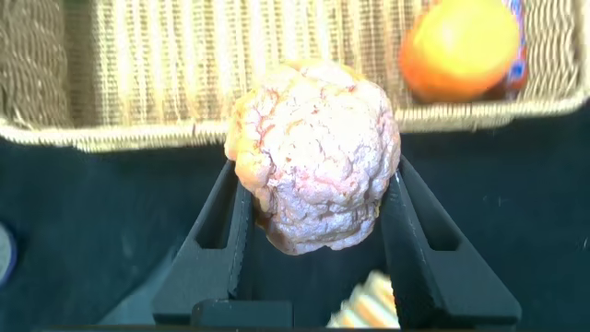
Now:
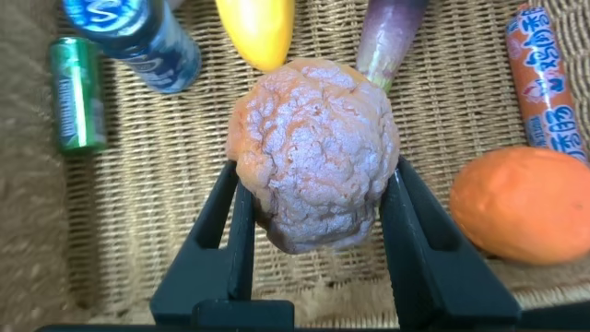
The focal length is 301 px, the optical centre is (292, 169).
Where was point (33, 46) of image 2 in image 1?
out of view
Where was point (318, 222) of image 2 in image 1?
moved
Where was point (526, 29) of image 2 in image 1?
out of view
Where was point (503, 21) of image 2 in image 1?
out of view
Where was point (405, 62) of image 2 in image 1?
out of view
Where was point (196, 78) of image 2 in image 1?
out of view
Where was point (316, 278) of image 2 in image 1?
hidden
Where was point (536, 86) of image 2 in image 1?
out of view
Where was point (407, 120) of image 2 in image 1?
out of view
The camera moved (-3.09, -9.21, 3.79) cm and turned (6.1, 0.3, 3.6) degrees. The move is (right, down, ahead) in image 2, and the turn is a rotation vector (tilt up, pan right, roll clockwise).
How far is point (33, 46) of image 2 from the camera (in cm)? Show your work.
In image 1: out of view, so can't triangulate
Depth ~ 20.6 cm
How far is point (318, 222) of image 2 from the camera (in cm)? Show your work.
In image 1: it moved, so can't triangulate
Depth ~ 9.3 cm
